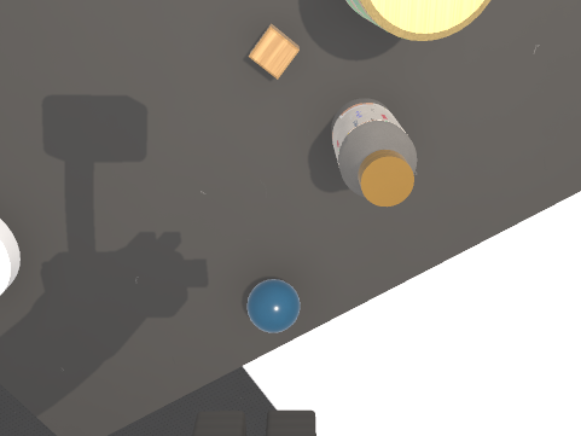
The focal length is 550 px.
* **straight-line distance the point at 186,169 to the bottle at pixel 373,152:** 16.5 cm
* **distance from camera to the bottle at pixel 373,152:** 31.1 cm
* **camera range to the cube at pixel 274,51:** 35.9 cm
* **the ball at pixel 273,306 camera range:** 42.1 cm
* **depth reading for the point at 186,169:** 41.7 cm
